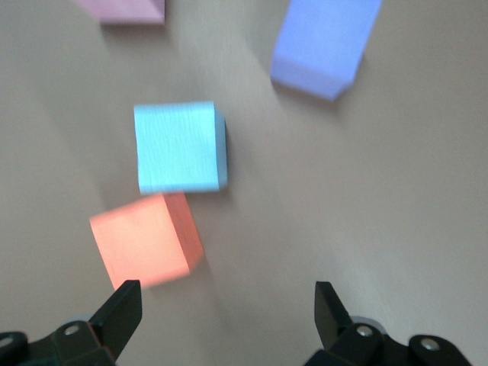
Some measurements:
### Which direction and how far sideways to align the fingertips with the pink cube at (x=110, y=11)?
10.6 cm to the left

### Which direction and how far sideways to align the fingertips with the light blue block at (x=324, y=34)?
6.5 cm to the right

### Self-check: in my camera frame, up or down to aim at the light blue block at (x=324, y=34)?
up

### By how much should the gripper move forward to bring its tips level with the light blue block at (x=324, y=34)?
5.7 cm

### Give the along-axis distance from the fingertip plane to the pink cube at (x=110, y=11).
10.4 cm

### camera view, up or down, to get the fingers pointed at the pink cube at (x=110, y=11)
up

